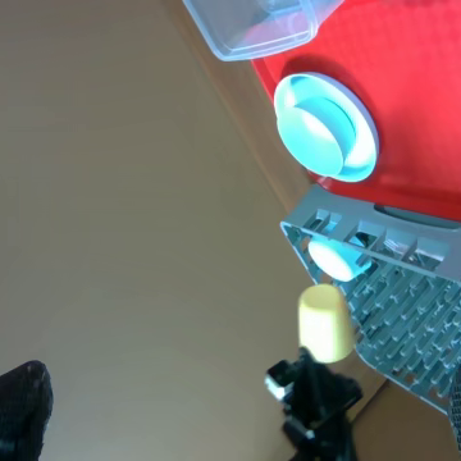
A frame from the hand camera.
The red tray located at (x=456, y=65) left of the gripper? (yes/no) no
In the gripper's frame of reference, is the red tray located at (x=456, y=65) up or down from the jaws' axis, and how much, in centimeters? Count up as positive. 4.9
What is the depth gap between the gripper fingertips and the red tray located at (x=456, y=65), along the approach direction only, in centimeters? 36.0
